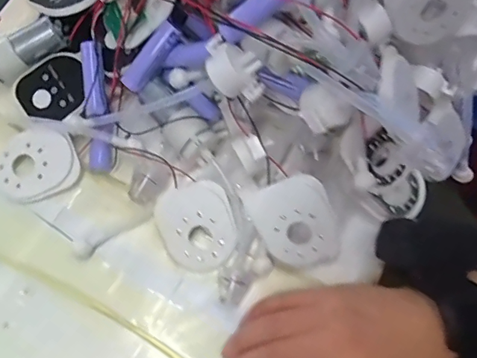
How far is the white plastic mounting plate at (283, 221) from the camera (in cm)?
29.9
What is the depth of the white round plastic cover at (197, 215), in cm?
30.8
